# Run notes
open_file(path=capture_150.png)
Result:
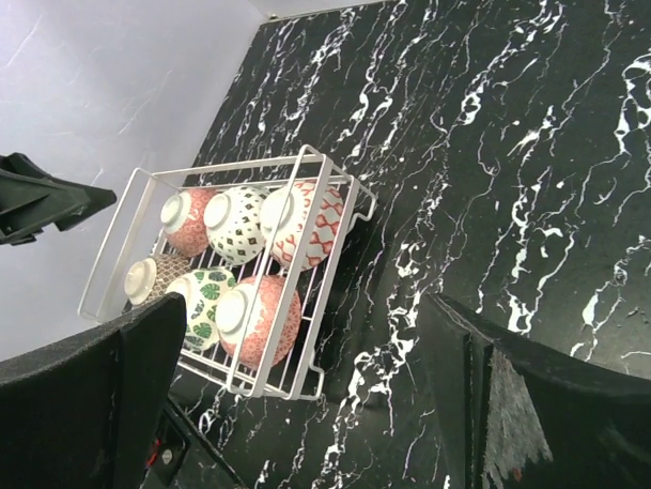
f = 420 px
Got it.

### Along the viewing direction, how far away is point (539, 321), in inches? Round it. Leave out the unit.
14

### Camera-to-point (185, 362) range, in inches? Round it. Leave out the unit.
26

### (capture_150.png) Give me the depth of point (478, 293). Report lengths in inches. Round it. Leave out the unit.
16

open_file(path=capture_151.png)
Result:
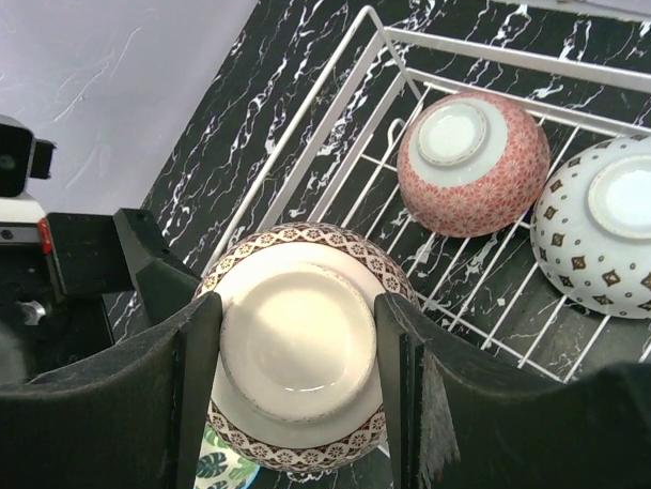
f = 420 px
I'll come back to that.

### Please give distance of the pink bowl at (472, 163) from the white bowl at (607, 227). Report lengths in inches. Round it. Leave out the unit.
4

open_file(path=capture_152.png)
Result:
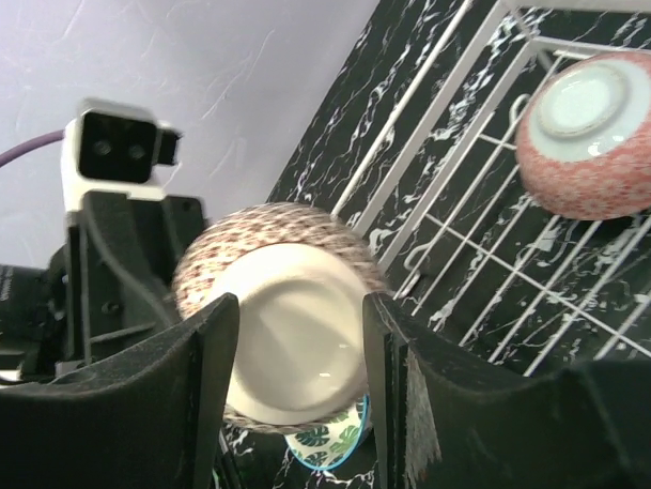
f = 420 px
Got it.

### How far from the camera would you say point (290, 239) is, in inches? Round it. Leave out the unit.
7

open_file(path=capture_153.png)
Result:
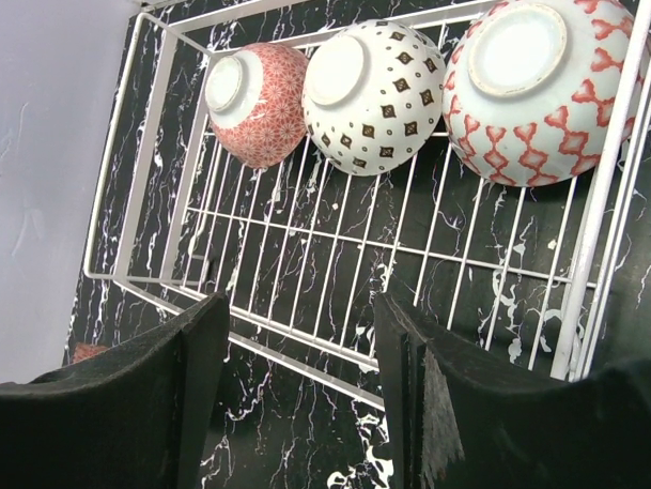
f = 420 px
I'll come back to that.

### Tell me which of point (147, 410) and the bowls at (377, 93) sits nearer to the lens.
point (147, 410)

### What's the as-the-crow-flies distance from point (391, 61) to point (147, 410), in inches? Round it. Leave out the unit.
10

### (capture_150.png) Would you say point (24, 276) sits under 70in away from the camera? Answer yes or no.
yes

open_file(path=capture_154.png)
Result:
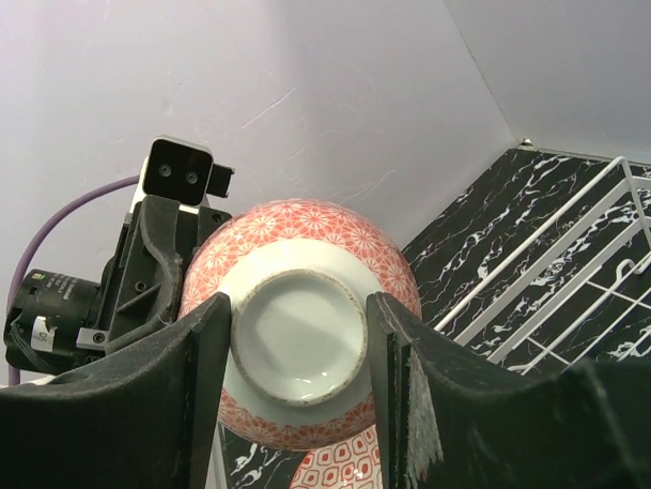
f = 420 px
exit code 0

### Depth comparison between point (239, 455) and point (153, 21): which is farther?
point (239, 455)

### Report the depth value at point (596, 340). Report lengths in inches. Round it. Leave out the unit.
16

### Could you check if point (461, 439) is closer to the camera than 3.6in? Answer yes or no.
yes

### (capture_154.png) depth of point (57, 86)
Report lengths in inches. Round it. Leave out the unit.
21

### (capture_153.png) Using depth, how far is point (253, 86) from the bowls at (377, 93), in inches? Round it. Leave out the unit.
5

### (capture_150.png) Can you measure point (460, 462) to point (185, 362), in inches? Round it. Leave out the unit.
24

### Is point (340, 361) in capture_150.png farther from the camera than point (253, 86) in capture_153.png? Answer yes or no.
yes

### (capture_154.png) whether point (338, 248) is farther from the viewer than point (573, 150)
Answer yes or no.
no

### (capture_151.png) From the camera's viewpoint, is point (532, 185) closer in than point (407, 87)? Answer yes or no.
yes

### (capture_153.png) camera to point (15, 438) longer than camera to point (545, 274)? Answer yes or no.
no

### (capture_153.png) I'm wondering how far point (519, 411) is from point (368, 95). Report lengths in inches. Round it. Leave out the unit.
10

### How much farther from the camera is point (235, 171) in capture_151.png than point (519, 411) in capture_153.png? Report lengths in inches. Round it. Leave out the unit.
20

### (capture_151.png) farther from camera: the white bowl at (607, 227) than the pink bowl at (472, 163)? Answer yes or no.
no

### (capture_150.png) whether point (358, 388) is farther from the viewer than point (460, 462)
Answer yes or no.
yes

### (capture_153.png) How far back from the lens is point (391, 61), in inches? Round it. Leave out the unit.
11

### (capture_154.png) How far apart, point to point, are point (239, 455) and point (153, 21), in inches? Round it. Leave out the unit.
25

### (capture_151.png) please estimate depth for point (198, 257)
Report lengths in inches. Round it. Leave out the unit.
21

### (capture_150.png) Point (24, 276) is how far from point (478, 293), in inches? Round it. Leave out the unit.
30

